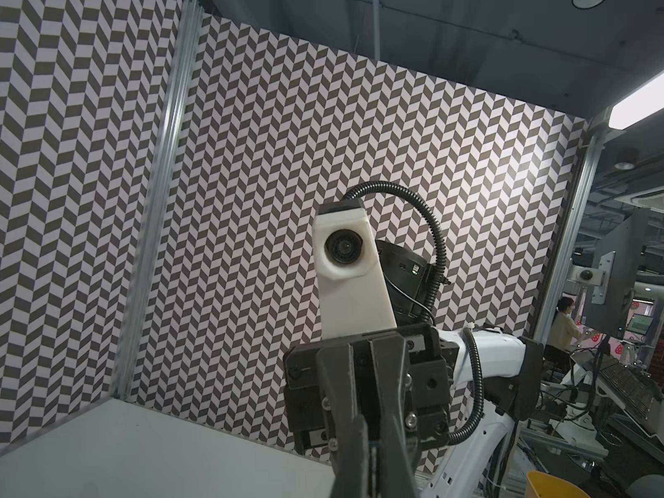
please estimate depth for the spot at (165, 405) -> 77.4 centimetres
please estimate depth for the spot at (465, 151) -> 65.5 centimetres
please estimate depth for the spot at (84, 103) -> 60.4 centimetres
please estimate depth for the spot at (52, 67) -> 55.3 centimetres
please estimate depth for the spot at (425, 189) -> 66.8 centimetres
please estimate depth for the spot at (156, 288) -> 77.9 centimetres
